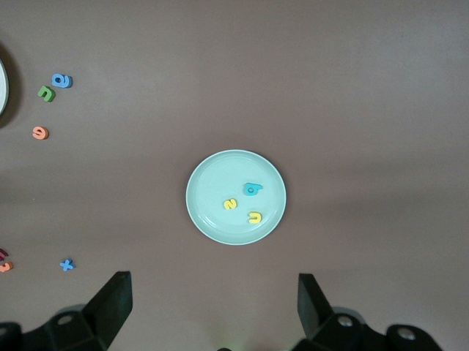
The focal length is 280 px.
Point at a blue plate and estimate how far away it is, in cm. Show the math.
Pixel: (235, 193)
Endpoints: (186, 197), (286, 197)
Span in the image = 286 − 186 = 100 px
Physical span ≈ 19.8 cm
Depth = focal length × physical span ÷ span in the image = 280 × 19.8 ÷ 100 = 55.4 cm
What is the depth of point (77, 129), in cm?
56.8
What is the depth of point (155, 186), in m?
0.589
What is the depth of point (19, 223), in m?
0.621
